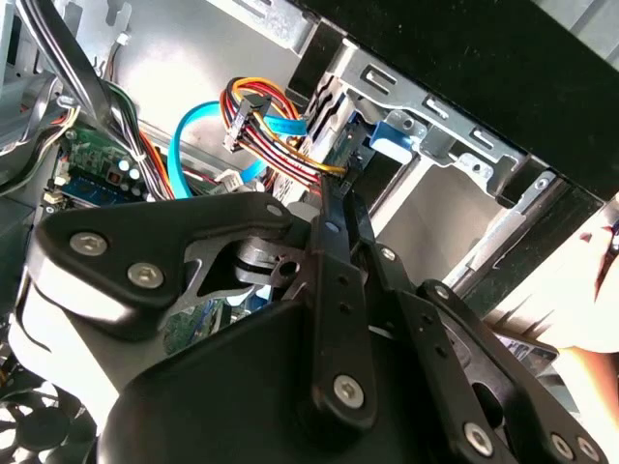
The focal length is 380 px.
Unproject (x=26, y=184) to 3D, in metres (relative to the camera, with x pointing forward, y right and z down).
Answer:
(0.313, -0.233, -0.038)

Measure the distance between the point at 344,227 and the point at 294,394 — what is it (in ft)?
0.23

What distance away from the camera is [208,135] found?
0.31 meters

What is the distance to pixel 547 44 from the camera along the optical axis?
11.9cm

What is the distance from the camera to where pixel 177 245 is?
0.08 meters

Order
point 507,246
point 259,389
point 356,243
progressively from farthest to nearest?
point 507,246
point 356,243
point 259,389

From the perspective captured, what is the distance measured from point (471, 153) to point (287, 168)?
7.4 cm

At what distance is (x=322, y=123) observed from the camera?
0.632 feet

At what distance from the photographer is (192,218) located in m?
0.09

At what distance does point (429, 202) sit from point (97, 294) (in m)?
0.23

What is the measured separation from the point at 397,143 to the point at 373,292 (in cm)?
6.5

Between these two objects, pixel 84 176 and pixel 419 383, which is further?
pixel 84 176

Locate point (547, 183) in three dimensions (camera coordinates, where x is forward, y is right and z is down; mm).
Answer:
(150, 95, -18)

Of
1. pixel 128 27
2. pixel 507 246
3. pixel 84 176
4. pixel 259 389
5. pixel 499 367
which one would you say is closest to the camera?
pixel 259 389

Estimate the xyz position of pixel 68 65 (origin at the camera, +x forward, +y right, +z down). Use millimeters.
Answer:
(163, -103, -71)

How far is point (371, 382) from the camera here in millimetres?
68

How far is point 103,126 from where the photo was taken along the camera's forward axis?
8.38 inches

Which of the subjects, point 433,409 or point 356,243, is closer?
point 433,409

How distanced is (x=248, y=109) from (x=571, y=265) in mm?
376

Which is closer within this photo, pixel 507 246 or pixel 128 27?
pixel 507 246

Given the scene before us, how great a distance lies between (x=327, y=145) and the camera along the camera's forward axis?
0.17m

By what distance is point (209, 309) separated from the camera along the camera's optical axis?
36.6 centimetres

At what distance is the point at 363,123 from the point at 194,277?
3.85 inches
